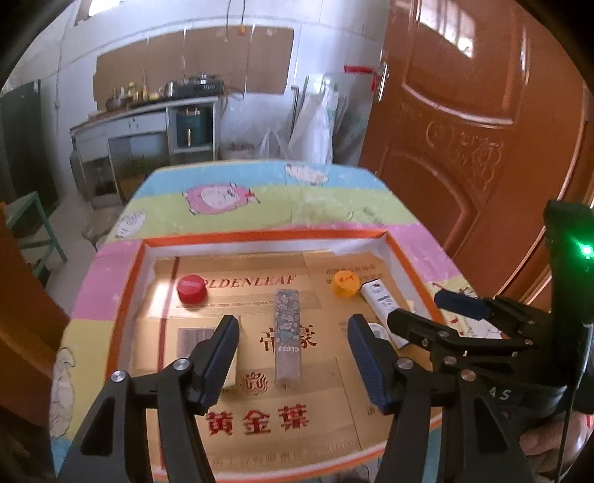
A grasp on the long floral-patterned box requires a jaw opening of about 20 mm.
The distance between the lens and the orange-rimmed cardboard tray is 173 mm.
